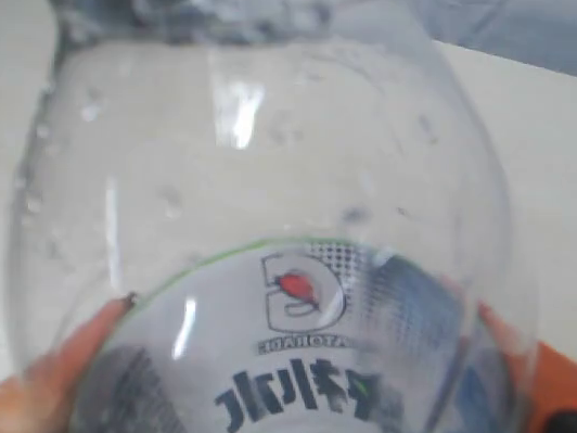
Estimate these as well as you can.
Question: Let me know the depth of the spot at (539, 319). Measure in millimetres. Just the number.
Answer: 328

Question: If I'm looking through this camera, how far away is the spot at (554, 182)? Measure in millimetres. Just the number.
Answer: 389

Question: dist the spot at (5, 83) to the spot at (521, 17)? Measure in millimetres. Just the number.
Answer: 520

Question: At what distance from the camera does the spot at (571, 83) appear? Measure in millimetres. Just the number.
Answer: 451

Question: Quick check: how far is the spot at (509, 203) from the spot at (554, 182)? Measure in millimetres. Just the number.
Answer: 39

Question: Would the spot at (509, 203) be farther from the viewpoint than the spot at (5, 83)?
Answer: no

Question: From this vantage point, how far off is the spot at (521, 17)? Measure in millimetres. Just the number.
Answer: 503

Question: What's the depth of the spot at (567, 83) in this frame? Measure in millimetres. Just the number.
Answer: 451

